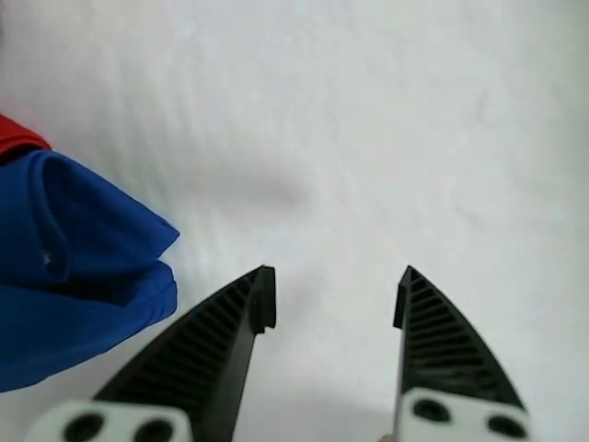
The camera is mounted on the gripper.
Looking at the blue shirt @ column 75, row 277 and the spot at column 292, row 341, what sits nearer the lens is the blue shirt @ column 75, row 277.
